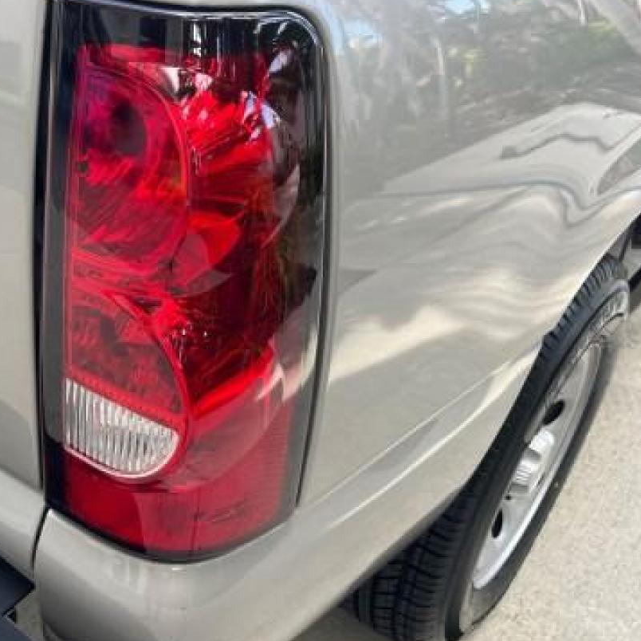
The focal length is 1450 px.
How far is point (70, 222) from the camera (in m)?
1.112
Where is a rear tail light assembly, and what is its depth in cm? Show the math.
Location: (180, 273)
Opposite edges: (175, 558), (184, 17)
Span in pixels = sqrt((184 - 175)^2 + (558 - 17)^2) = 541 px
Actual span: about 41.4 cm
Distance from the camera = focal length * actual span / span in pixels = 1450 * 41.4 / 541 = 111.0 cm
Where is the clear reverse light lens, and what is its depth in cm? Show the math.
Location: (115, 433)
Opposite edges: (64, 403), (166, 462)
Span in pixels = sqrt((166 - 64)^2 + (462 - 403)^2) = 118 px
Actual span: about 9.4 cm
Distance from the camera = focal length * actual span / span in pixels = 1450 * 9.4 / 118 = 115.5 cm
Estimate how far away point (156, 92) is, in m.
1.060
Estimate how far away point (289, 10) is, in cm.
105.7
